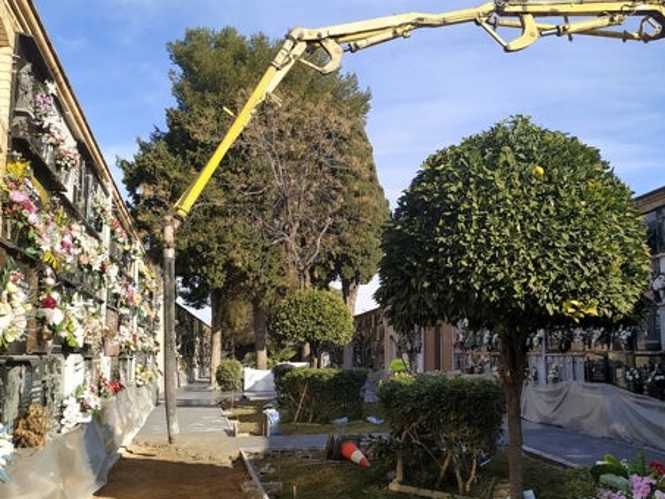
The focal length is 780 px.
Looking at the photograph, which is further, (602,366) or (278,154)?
(278,154)

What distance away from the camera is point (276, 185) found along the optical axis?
99.7ft

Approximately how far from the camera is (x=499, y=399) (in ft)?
29.8

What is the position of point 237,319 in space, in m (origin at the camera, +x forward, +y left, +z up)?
(55.41, 6.69, -4.91)

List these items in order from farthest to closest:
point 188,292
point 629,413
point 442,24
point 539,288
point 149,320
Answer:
point 188,292
point 149,320
point 442,24
point 629,413
point 539,288

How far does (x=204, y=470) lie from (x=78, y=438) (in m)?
3.09

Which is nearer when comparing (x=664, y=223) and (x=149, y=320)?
(x=664, y=223)

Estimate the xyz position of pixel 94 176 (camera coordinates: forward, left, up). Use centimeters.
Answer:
(1507, 450, 138)

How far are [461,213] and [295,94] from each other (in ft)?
91.6

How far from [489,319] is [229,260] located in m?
27.4

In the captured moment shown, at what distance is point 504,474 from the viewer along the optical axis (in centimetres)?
997

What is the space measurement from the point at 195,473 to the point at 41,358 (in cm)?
442

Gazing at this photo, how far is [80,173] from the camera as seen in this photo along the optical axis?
43.3ft

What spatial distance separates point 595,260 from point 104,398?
10795mm

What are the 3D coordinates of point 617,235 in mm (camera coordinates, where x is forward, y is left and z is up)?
(6316, -2347, 115)

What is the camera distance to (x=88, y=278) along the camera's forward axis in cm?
1311

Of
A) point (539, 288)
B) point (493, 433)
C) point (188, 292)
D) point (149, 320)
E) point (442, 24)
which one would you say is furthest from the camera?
point (188, 292)

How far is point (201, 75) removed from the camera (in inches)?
1464

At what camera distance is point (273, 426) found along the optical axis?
1711cm

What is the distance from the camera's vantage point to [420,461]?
966 cm

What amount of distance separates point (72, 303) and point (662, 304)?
11.3 metres

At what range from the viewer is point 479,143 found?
6.74 meters
